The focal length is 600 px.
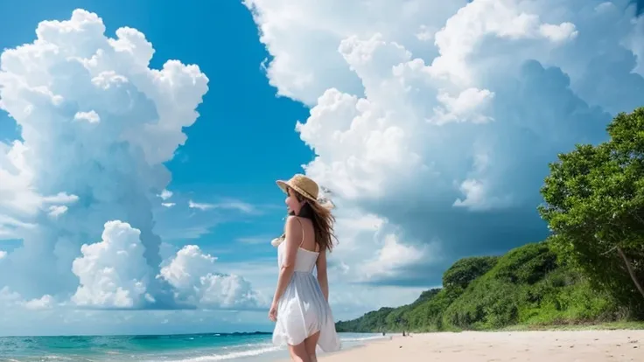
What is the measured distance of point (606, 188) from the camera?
18766mm

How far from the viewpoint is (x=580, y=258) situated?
70.7 feet

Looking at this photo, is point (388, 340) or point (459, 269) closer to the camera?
point (388, 340)

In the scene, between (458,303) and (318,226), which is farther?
(458,303)

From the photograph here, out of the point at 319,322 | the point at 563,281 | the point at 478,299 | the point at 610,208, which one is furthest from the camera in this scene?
the point at 478,299

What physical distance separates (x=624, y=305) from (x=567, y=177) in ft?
17.8

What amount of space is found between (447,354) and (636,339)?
3787 mm

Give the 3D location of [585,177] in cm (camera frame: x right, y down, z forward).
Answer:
(887, -10, 2033)

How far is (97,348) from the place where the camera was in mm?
38094

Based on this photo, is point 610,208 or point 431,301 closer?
point 610,208

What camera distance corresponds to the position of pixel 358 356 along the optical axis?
16531 mm

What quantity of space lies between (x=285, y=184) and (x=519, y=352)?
8.51 metres

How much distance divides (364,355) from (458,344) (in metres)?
2.58

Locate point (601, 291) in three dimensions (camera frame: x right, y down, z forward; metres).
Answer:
(10.76, 4.26, 23.27)

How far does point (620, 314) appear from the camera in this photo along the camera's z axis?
2238 cm

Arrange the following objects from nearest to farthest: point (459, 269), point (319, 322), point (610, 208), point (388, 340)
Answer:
point (319, 322), point (610, 208), point (388, 340), point (459, 269)

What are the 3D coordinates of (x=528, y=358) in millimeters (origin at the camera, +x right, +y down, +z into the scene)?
(3486, 3000, 10188)

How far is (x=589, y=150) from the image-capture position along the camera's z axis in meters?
21.2

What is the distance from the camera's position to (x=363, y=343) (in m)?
27.9

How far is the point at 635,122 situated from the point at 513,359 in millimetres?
12890

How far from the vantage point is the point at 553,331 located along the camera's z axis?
1881 cm

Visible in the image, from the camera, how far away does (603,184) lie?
19062 millimetres

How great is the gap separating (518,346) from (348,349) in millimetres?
9858
